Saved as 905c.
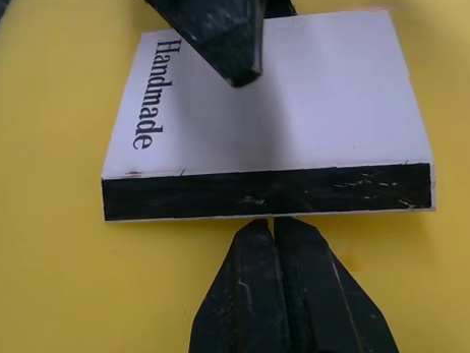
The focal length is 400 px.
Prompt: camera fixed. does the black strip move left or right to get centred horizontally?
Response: left

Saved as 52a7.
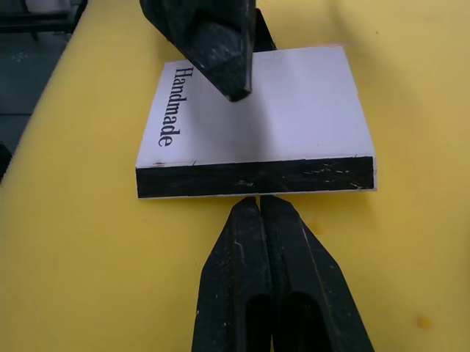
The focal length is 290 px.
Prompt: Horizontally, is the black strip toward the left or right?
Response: right

